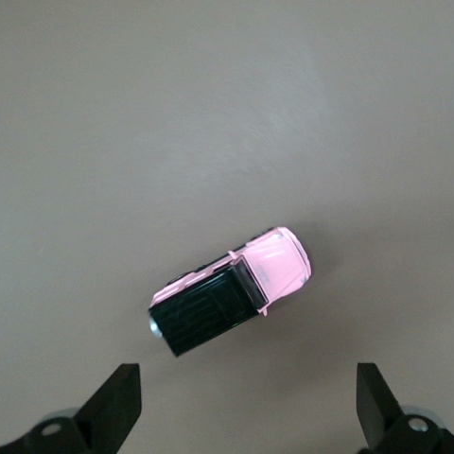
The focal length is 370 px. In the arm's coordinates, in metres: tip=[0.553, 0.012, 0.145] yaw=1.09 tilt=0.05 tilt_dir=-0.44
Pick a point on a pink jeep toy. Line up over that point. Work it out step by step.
Pink jeep toy: pixel (232, 292)
Going straight down, the gripper lands at: (258, 294)
Offset right in the picture ≈ -0.018 m
Offset up in the picture ≈ 0.005 m
Picture right, in the arm's axes = (cos(yaw), sin(yaw)) = (cos(1.09), sin(1.09)) = (0.462, 0.887)
Picture up, in the arm's axes = (-sin(yaw), cos(yaw)) = (-0.887, 0.462)
Move = offset right × picture right + offset up × picture up = -0.018 × (0.462, 0.887) + 0.005 × (-0.887, 0.462) = (-0.013, -0.014) m
New position = tip + move = (0.553, 0.012) + (-0.013, -0.014) = (0.540, -0.002) m
Length of the move = √((-0.013)² + (-0.014)²) = 0.019 m
Lined up before moving (within 0.02 m)? 0.019 < 0.02, so yes
